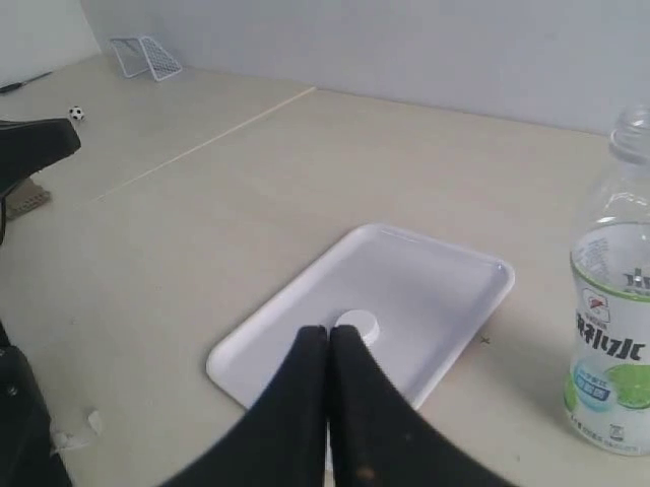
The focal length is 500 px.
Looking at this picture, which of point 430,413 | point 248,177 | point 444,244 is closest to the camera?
point 430,413

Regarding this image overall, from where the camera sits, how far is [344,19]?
36.45 inches

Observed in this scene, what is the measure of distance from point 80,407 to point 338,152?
0.499m

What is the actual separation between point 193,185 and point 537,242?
53.4cm

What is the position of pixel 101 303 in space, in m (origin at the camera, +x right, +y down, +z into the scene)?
(-0.270, 0.101, 0.612)

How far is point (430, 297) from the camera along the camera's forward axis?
0.494m

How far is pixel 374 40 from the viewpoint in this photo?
901 millimetres

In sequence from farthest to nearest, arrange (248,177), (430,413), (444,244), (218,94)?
1. (218,94)
2. (248,177)
3. (444,244)
4. (430,413)

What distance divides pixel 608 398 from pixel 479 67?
1.927ft

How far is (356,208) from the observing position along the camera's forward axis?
2.147ft

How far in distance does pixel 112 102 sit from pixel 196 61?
25.4cm

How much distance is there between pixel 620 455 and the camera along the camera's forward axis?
337 millimetres

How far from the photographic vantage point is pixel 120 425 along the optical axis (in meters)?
0.452

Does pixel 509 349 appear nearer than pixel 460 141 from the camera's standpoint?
Yes

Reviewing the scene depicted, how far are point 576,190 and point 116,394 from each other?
1.786ft

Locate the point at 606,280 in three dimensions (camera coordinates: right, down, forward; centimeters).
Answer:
(15.1, 3.2, 26.9)

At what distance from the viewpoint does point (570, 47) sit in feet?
2.195

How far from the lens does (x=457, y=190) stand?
0.639m

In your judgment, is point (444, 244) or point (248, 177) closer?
point (444, 244)

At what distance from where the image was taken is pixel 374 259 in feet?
1.841

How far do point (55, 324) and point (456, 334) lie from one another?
1.513 ft

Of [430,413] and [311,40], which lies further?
[311,40]

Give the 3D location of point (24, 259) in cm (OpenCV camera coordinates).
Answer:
(-44.0, 5.7, 74.5)
